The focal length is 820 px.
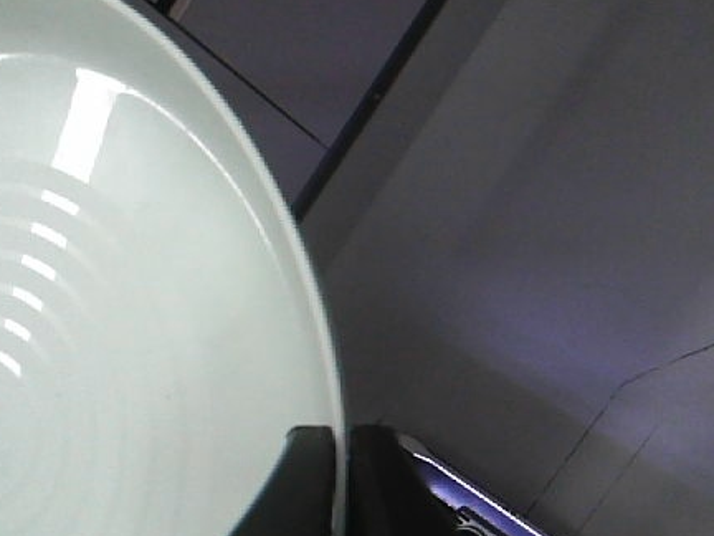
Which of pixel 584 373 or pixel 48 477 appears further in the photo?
pixel 584 373

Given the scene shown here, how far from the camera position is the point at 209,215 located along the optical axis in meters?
0.16

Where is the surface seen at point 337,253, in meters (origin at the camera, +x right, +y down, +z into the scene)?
(-0.029, -0.021, 1.239)

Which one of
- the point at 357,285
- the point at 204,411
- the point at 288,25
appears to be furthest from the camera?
the point at 357,285

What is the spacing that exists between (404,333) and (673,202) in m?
0.40

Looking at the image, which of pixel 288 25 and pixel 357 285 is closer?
pixel 288 25

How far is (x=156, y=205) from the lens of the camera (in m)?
0.16

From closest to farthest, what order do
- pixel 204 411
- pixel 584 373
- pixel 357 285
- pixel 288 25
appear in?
pixel 204 411 → pixel 288 25 → pixel 584 373 → pixel 357 285

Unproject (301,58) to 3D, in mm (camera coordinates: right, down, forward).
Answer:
(-68, -256, 1005)

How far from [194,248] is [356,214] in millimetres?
1091

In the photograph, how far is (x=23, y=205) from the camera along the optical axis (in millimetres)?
171

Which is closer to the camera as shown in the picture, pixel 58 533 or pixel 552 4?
pixel 58 533

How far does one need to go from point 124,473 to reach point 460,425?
99.1 centimetres

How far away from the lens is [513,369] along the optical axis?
1113mm

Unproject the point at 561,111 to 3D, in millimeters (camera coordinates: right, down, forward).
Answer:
(289, -222, 1170)

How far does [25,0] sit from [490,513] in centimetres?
85.4

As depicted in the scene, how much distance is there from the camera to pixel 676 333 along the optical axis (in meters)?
1.05

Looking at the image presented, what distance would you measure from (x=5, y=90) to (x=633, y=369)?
3.263 ft

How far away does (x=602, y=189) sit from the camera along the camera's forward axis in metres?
1.12

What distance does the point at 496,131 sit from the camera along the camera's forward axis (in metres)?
1.20

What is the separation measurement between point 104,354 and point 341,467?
74 mm

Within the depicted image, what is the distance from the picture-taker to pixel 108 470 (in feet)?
0.52

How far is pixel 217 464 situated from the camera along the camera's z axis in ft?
0.49
